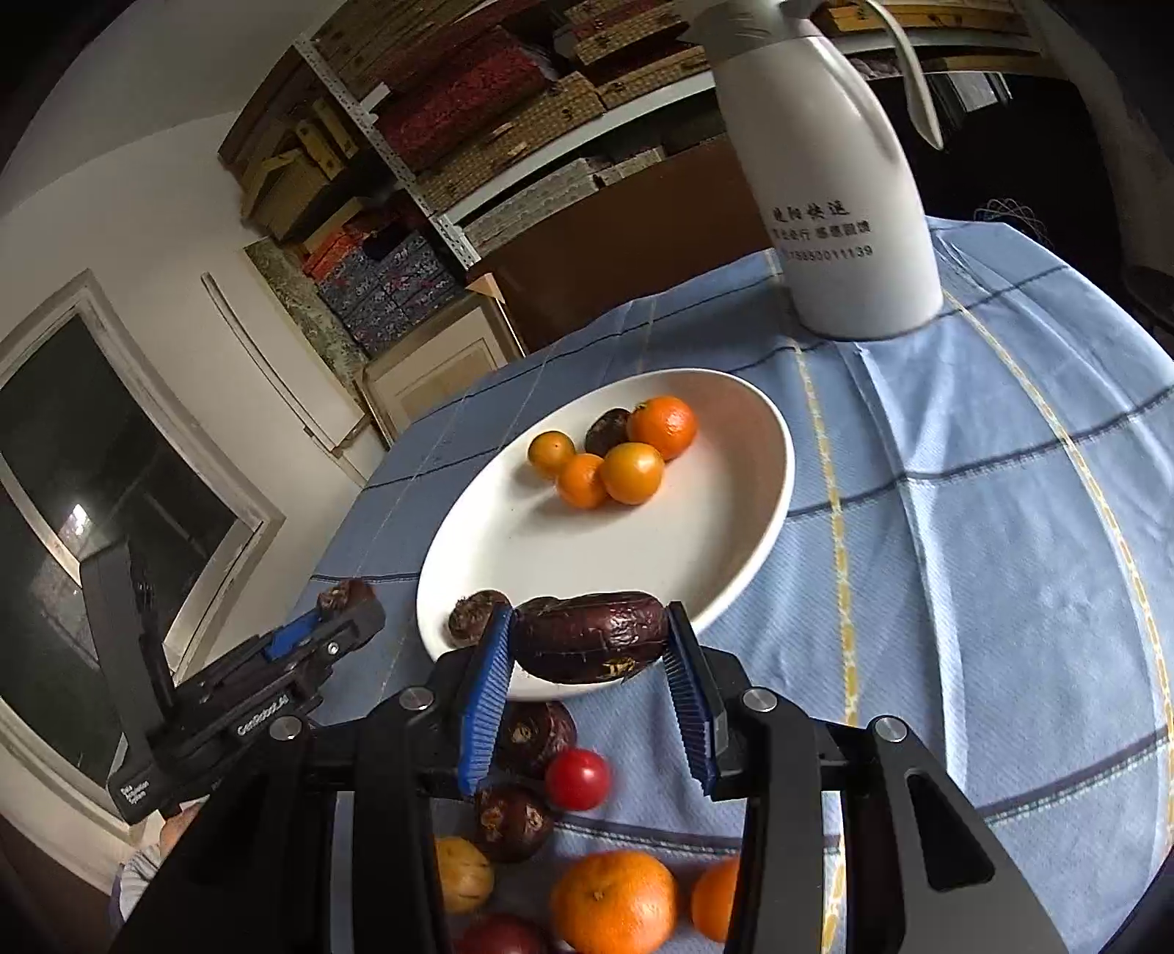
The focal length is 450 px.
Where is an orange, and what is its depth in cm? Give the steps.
Pixel: (632, 470)
Edge pixels: (600, 464), (661, 482)
Size in the image = sqrt((661 - 600)^2 + (482 - 464)^2) = 64 px
Actual size: about 3.8 cm
Depth = focal length * actual size / size in the image = 450 * 3.8 / 64 = 26.7 cm
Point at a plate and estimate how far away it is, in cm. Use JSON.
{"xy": [732, 527], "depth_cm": 23.0}
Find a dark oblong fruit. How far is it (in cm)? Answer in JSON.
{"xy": [590, 633], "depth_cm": 10.5}
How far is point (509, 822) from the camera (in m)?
0.161
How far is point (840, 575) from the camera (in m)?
0.186
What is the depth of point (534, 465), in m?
0.335
